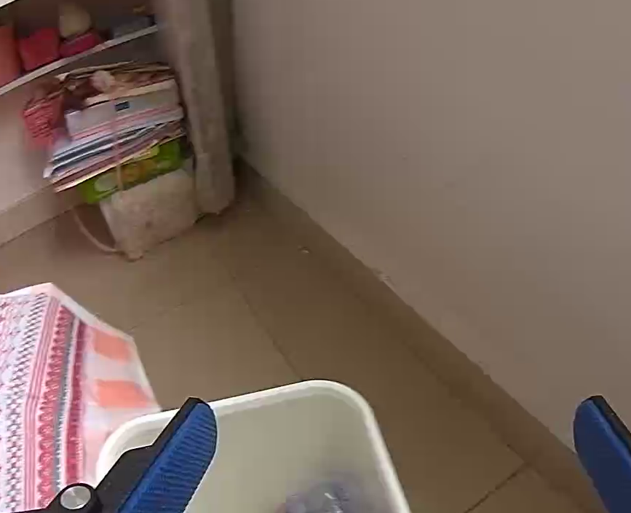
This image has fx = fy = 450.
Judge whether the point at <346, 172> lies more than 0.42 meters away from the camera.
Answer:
Yep
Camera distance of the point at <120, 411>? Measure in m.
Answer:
The point at <120, 411> sits about 0.415 meters away.
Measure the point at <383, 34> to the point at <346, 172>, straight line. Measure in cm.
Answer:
Roughly 23.1 centimeters.
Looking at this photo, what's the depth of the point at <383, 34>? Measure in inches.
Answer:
The camera is 18.6 inches from the point at <383, 34>.
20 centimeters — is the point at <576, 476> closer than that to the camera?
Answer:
Nope
